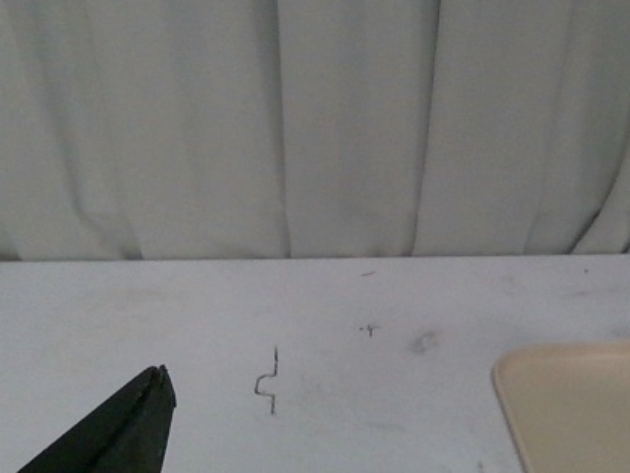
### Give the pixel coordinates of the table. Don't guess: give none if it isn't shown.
(95, 313)

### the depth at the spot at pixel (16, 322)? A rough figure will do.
Looking through the camera, the spot at pixel (16, 322) is about 21 inches away.

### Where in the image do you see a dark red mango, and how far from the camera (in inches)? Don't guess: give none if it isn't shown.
none

